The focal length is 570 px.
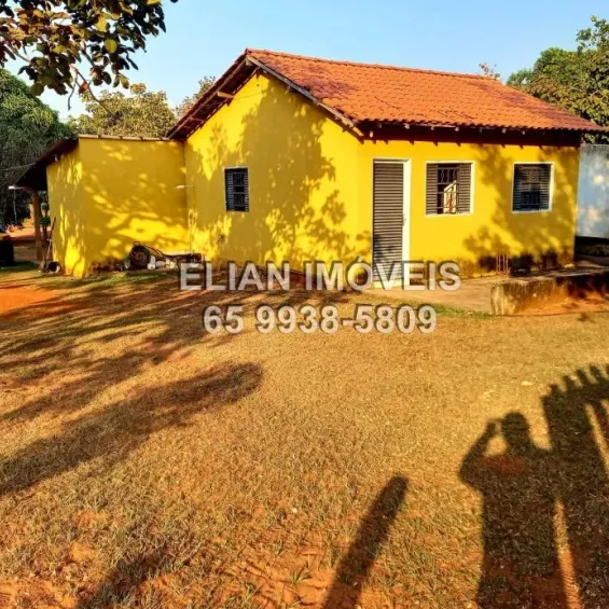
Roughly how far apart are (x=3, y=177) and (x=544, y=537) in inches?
1054

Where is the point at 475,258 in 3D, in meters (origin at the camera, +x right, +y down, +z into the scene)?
(3.75, -1.02, 12.38)

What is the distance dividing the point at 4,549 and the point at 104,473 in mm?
893

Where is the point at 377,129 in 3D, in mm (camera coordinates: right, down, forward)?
(1342, -3198, 10377)

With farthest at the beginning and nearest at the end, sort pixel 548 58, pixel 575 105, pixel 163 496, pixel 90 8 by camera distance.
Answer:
pixel 548 58
pixel 575 105
pixel 90 8
pixel 163 496

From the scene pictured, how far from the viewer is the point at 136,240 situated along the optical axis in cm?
1521

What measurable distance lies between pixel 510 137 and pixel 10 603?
40.1 feet

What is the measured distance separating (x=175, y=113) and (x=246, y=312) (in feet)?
127

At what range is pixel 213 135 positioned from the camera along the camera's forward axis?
14515 mm

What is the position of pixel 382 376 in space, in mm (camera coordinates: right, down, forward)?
(827, 767, 6072)

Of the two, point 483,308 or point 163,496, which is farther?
point 483,308

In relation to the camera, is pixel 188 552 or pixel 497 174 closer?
pixel 188 552

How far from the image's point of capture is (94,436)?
4.70 metres

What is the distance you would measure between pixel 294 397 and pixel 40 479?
2.34 metres

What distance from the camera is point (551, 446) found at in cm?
429

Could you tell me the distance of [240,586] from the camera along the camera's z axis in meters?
2.87

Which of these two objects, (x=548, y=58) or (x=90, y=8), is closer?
(x=90, y=8)

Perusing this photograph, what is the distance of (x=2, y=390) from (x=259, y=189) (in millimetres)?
8154

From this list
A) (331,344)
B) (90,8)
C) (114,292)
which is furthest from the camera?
(114,292)

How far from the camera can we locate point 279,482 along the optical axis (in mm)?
3880

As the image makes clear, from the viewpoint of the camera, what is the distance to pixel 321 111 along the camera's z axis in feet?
35.7

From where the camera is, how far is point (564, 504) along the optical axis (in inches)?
138

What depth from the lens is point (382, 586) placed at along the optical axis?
9.32 ft
